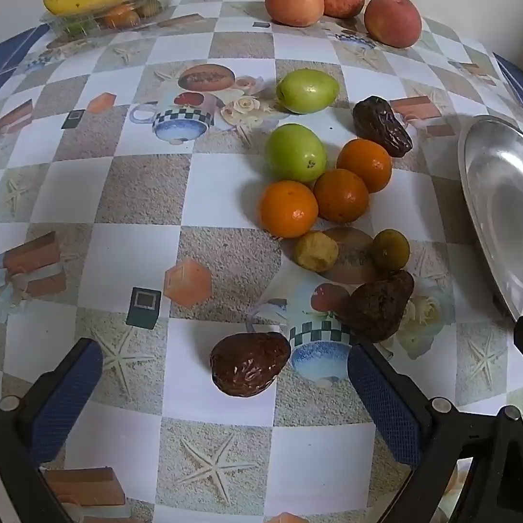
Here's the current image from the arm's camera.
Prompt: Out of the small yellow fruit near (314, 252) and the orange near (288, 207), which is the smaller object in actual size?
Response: the small yellow fruit

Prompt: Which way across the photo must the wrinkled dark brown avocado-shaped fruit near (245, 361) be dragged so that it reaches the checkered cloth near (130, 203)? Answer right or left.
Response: left

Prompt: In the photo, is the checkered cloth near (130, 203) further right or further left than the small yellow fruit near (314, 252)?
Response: left

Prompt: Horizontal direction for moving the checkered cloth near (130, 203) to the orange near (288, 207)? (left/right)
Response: right

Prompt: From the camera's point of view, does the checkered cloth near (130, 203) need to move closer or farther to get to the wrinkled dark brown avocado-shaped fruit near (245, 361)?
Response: closer

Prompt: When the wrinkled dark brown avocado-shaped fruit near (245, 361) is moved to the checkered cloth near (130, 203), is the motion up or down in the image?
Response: up

